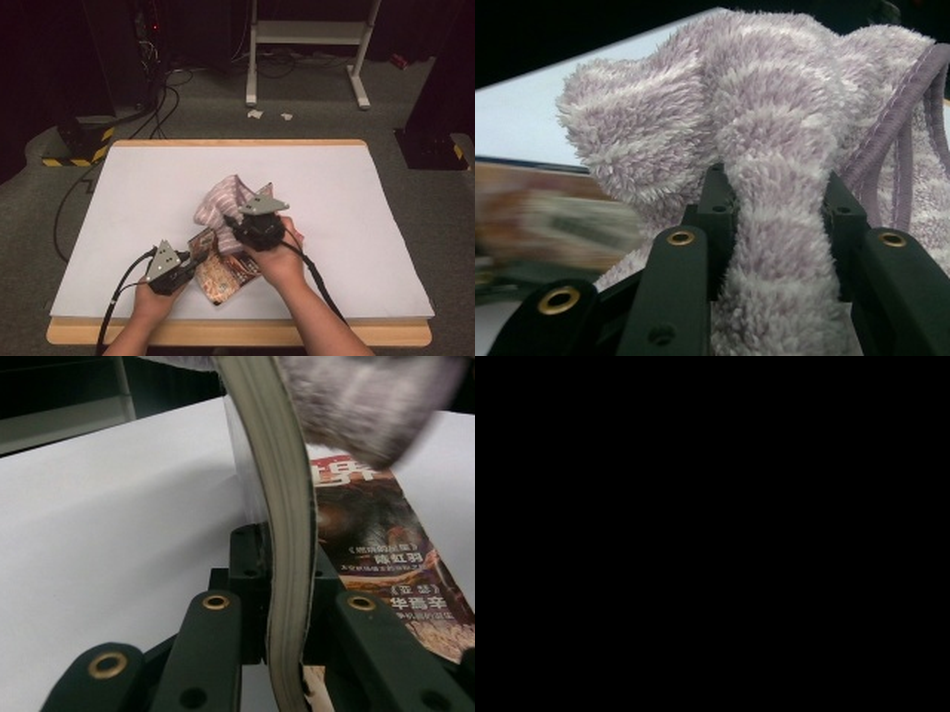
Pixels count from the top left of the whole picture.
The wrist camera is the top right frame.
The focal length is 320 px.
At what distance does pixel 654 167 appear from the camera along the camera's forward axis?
0.301 feet

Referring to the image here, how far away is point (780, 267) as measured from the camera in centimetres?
6.6

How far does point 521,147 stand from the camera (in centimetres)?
30.8

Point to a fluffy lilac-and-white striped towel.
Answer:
(762, 111)

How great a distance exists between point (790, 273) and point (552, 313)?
43mm

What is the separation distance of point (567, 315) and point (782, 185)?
46 mm

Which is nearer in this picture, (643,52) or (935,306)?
(935,306)

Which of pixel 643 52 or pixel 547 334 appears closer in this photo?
pixel 547 334

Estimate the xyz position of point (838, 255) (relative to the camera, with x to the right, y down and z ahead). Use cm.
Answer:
(2.8, 1.8, 7.0)

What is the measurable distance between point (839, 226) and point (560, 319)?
0.055 metres

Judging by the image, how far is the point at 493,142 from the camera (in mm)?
313

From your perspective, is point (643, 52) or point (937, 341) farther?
point (643, 52)

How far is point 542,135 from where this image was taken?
1.048 ft

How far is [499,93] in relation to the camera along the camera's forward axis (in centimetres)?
36.9

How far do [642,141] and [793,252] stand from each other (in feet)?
0.167

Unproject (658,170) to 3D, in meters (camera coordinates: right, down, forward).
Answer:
(-0.015, -0.002, 0.092)

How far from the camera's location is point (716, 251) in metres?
0.072

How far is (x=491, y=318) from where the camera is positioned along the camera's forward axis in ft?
0.677
